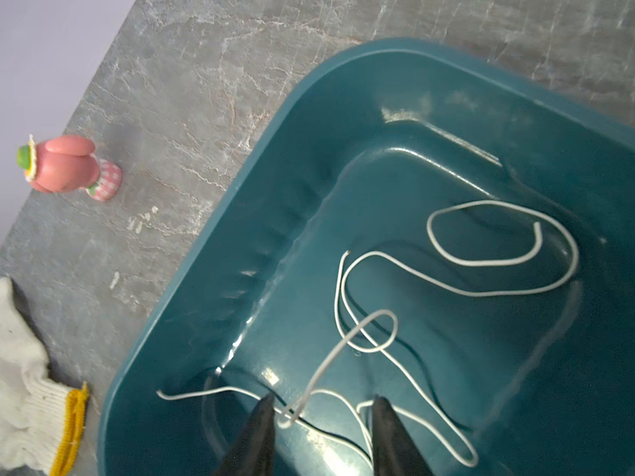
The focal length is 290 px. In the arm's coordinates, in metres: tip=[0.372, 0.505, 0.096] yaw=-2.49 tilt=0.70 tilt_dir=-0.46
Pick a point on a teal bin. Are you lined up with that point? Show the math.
Teal bin: at (284, 178)
Going straight down, the gripper lands at: (366, 363)
Offset right in the picture ≈ -0.031 m
Offset up in the picture ≈ 0.091 m
Picture right, in the arm's axes = (cos(yaw), sin(yaw)) = (cos(-2.49), sin(-2.49)) = (-0.795, -0.606)
Picture up, in the arm's axes = (-sin(yaw), cos(yaw)) = (0.606, -0.795)
Move = offset right × picture right + offset up × picture up = -0.031 × (-0.795, -0.606) + 0.091 × (0.606, -0.795) = (0.080, -0.054) m
Goal = tip + move = (0.372, 0.505) + (0.080, -0.054) = (0.452, 0.451) m
Distance to move = √(0.080² + (-0.054)²) = 0.097 m
Lined up (within 0.02 m)? 0.097 ≥ 0.02, so no
